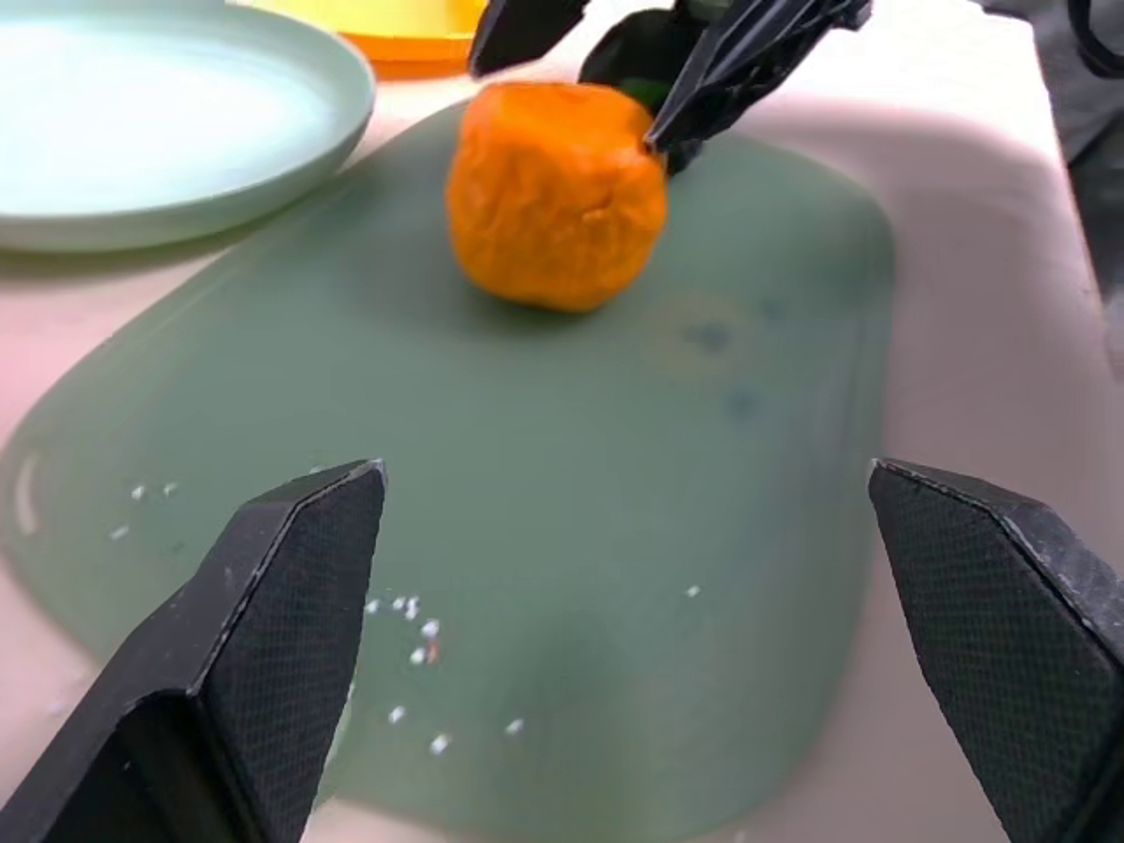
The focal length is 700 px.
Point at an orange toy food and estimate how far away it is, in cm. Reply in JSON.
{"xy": [555, 197], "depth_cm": 18.4}
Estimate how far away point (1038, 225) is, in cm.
30.3
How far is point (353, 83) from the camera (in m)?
0.295
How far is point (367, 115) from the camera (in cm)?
26.2
